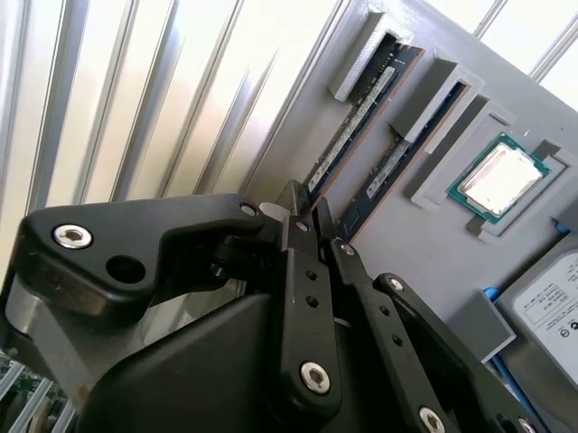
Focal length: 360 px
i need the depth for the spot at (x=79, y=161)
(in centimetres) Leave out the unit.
18.5
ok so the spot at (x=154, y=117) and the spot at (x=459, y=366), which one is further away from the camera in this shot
spot at (x=154, y=117)
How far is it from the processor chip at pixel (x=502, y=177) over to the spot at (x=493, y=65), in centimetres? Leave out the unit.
5.3
